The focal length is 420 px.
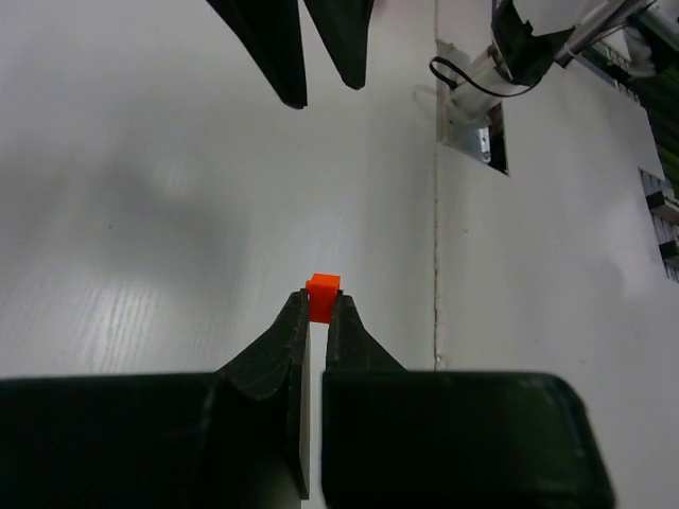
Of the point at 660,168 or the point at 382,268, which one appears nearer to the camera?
the point at 382,268

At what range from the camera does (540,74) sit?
0.499 m

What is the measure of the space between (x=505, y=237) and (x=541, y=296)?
88 mm

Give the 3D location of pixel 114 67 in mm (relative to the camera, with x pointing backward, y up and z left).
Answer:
(-371, 169, 207)

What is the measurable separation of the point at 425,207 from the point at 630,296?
0.392 m

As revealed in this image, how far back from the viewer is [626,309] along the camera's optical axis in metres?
0.616

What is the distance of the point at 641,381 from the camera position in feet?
1.874

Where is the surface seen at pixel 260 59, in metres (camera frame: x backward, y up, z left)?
(-0.192, 0.090, 0.039)

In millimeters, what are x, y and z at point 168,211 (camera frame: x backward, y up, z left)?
(-348, 37, 147)

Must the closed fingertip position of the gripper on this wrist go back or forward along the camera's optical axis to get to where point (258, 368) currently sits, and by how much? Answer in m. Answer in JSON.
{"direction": "back", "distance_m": 0.066}

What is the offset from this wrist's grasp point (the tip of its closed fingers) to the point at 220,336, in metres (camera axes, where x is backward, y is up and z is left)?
(-0.183, -0.047, 0.092)

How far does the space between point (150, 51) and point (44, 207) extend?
0.187 m

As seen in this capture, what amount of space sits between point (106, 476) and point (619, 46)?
1.316 m

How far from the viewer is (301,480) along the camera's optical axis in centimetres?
9.3

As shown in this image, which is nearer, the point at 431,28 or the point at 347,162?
the point at 347,162

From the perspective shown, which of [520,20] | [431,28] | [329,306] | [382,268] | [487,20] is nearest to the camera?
[329,306]

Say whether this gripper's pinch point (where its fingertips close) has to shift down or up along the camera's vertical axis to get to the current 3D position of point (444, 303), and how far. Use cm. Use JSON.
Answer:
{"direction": "down", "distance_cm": 3.4}

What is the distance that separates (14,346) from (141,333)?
0.247 feet

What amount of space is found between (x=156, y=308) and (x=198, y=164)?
0.137 metres

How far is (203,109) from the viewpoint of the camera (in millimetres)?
399

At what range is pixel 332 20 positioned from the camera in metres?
0.168

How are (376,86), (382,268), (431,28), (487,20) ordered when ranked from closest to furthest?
(382,268) → (376,86) → (431,28) → (487,20)

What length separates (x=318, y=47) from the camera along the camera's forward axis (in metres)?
0.507

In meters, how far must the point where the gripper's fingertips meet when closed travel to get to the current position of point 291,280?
0.233

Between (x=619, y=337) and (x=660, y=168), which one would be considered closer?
(x=619, y=337)

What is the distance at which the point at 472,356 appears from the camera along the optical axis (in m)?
0.443

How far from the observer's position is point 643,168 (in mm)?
829
